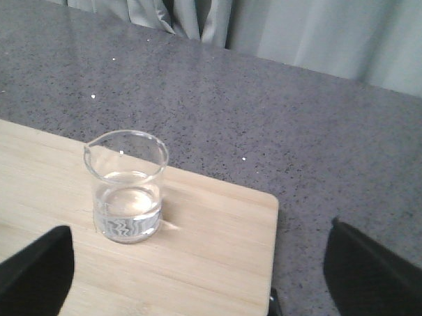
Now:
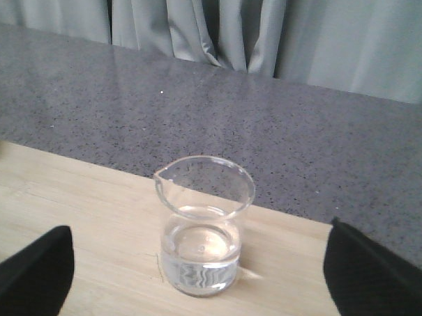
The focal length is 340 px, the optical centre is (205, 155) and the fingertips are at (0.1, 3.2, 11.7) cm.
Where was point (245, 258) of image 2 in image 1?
[168, 213]
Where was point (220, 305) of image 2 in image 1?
[142, 249]
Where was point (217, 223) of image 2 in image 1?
[143, 184]
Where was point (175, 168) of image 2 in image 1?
[103, 141]
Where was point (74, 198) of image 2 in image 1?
[21, 161]
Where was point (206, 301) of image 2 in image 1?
[131, 246]
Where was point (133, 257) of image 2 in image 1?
[72, 212]
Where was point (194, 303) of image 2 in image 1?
[120, 248]
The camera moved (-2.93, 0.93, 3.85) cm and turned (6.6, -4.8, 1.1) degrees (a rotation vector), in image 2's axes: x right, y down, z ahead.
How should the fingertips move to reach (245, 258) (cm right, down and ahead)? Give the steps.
Same point in image 1: (168, 213)
Lens distortion: small
Without the rotation = (168, 213) rotated by (-6.6, 4.8, -1.1) degrees = (198, 254)
Parallax in x = 198 - 245 = -47 px
Pixels from centre = 198 - 205 = -7 px
Depth = (focal length * move right - pixels from centre * move ahead) / parallax = (340 * (-2.93) - (-7) * 3.85) / (-47) = (-996.2 - (-26.95)) / (-47) = -969.25 / (-47) = 20.6 cm
Right of the camera = (x - centre x) * depth / focal length = (245 - 205) * 20.6 / 340 = 2.4 cm
Down from the camera = (y - centre y) * depth / focal length = (258 - 155) * 20.6 / 340 = 6.2 cm
From the fingertips = (right, down, depth) - fingertips = (2.4, 6.2, 20.6) - (0.1, 3.2, 11.7) = (2.3, 3.0, 8.9) cm
Between the fingers? no
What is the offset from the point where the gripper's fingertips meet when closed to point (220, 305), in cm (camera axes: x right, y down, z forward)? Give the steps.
Same point in image 1: (142, 249)
Lens distortion: small
Without the rotation = (142, 249) rotated by (-6.6, 4.8, -1.1) degrees = (171, 292)
Parallax in x = 171 - 220 = -49 px
Pixels from centre = 171 - 205 = -34 px
Depth = (focal length * move right - pixels from centre * move ahead) / parallax = (340 * (-2.93) - (-34) * 3.85) / (-49) = (-996.2 - (-130.9)) / (-49) = -865.3 / (-49) = 17.7 cm
Right of the camera = (x - centre x) * depth / focal length = (220 - 205) * 17.7 / 340 = 0.8 cm
Down from the camera = (y - centre y) * depth / focal length = (305 - 155) * 17.7 / 340 = 7.8 cm
From the fingertips = (right, down, depth) - fingertips = (0.8, 7.8, 17.7) - (0.1, 3.2, 11.7) = (0.7, 4.6, 6.0) cm
Between the fingers? no
